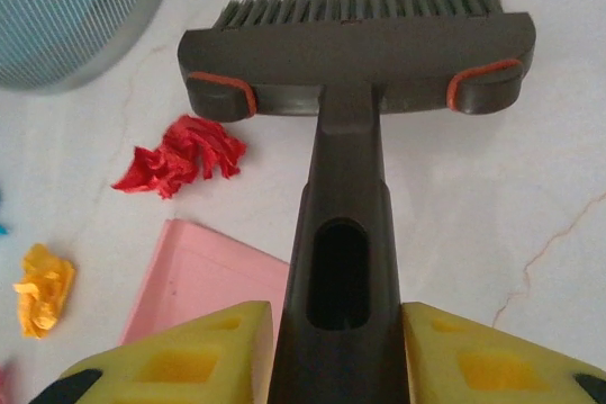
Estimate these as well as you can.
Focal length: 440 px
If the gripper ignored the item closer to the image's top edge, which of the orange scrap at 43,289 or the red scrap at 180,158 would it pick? the orange scrap
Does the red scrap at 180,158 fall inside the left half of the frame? yes
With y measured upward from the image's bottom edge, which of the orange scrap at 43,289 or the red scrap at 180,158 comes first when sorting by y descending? the red scrap
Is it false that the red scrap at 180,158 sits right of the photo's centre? yes
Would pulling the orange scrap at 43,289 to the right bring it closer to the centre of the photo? yes
